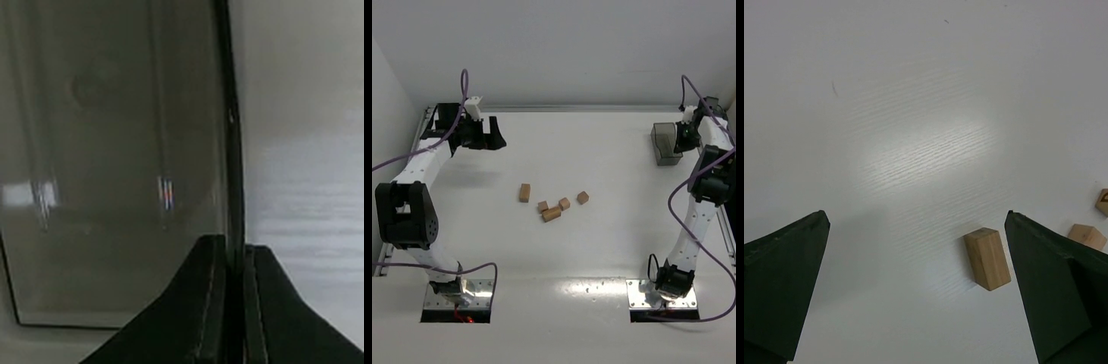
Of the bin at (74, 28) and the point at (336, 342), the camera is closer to the point at (336, 342).
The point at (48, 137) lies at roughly 0.185 metres from the camera.
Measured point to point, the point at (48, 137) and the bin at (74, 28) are 0.031 metres apart.
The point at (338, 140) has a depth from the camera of 0.174 metres.
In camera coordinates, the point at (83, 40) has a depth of 0.172 metres.
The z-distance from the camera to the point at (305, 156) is 0.177 metres.
